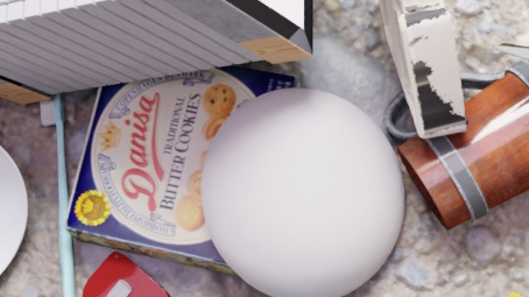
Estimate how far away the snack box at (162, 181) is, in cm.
77.2
